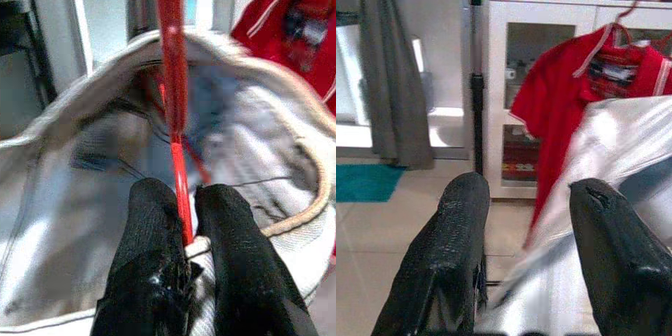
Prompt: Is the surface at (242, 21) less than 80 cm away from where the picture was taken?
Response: yes

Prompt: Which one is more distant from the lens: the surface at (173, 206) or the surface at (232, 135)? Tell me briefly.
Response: The surface at (232, 135), I'd say.

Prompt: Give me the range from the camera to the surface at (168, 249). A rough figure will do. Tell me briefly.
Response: 6 cm, roughly.

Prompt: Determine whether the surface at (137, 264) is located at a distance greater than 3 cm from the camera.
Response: yes

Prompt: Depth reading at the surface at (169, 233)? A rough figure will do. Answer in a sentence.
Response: The depth is 7 cm.

